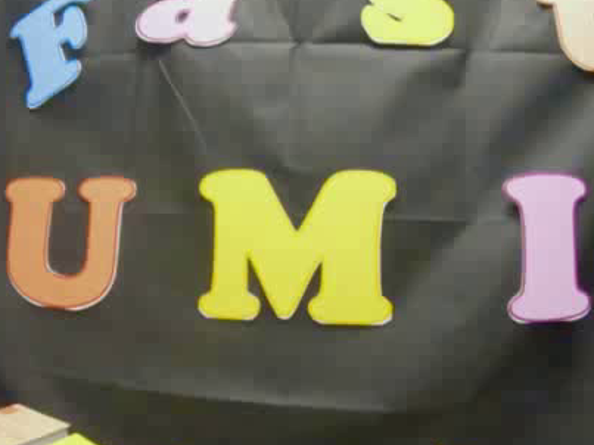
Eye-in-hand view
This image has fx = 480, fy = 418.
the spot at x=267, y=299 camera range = 84 centimetres.
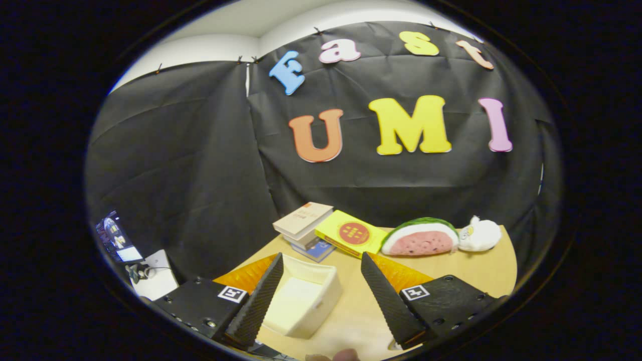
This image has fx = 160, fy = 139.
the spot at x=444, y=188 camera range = 62 centimetres.
